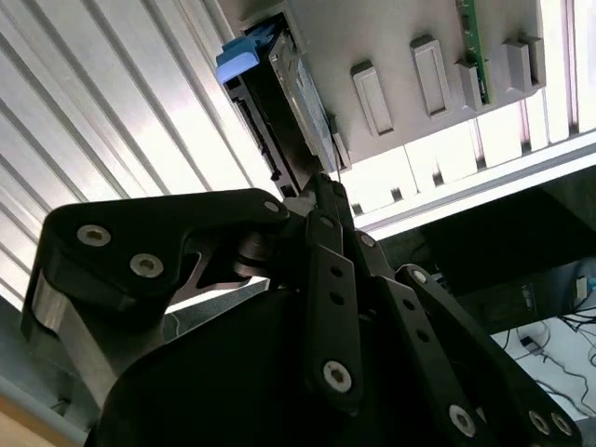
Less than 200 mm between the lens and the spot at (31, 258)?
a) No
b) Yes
a
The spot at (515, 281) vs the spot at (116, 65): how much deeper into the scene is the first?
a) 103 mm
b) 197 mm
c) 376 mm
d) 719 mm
d
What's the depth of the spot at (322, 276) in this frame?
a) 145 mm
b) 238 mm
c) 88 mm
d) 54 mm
c
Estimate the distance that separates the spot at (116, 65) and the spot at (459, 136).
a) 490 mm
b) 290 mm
b
